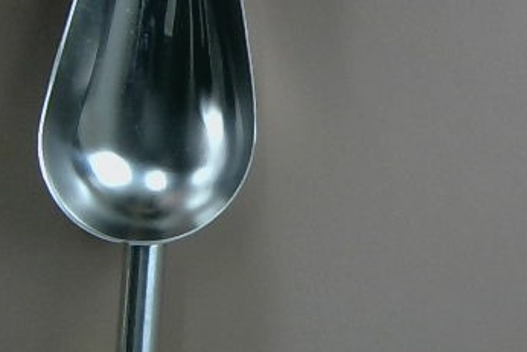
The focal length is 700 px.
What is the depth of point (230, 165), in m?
0.335
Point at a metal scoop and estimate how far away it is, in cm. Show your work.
Position in the image: (146, 119)
Edges: (40, 162), (225, 208)
Apparent span = √((225 − 40)² + (208 − 162)²) = 191 px
Real span ≈ 8.5 cm
Depth = focal length × real span ÷ apparent span = 700 × 8.5 ÷ 191 = 31.2 cm
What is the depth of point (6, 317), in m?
0.364
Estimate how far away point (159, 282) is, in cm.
32.5
